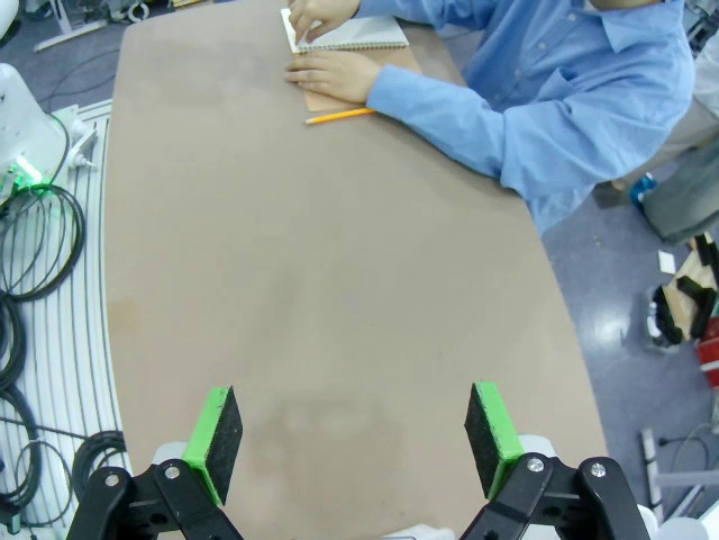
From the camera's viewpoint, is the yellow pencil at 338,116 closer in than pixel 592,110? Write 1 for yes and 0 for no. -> 0
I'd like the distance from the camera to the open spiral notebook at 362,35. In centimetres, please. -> 64.3 centimetres
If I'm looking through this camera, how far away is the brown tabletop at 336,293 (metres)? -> 0.486 metres
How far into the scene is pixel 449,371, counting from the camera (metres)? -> 0.475 metres
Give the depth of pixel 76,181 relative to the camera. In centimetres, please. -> 63.2 centimetres
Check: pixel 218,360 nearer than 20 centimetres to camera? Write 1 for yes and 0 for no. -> 0
